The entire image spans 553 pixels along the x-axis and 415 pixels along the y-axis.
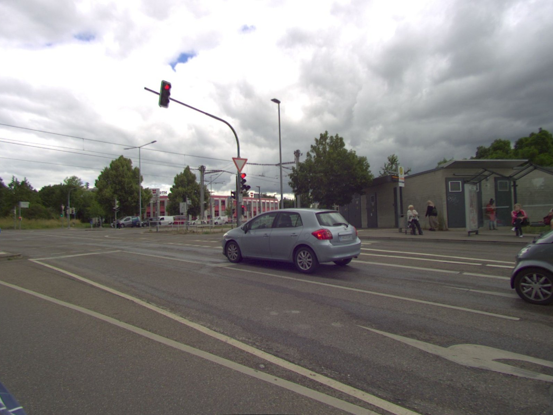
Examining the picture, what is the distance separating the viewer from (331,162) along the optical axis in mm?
24115

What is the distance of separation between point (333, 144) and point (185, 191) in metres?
51.5

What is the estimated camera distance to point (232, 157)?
16670 mm

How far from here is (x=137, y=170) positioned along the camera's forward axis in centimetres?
6508

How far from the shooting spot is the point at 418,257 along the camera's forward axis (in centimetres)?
998

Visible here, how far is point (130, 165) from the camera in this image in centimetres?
6355

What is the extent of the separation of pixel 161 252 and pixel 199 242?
3893 mm

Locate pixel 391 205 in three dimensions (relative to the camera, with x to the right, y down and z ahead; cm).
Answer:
(820, -11, 2512)

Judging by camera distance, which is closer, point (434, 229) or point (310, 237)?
point (310, 237)

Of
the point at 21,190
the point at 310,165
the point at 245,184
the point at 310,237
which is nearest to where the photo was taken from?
the point at 310,237

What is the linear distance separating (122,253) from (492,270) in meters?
11.4

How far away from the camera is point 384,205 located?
25966 millimetres

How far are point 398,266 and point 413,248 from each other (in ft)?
13.2

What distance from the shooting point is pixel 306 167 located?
26849 millimetres

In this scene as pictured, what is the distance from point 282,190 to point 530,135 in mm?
31435

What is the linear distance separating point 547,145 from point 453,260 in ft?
118

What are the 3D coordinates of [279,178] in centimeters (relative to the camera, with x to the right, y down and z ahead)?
(20, -174, 2117)

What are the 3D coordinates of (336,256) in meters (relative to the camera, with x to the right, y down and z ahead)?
(1.34, 1.07, 7.86)

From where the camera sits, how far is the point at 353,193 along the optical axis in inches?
1131

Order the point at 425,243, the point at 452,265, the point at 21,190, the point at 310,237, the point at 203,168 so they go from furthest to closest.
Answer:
the point at 21,190 → the point at 203,168 → the point at 425,243 → the point at 452,265 → the point at 310,237

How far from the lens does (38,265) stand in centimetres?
969

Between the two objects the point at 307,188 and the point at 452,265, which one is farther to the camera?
the point at 307,188

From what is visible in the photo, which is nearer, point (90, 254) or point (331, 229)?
point (331, 229)
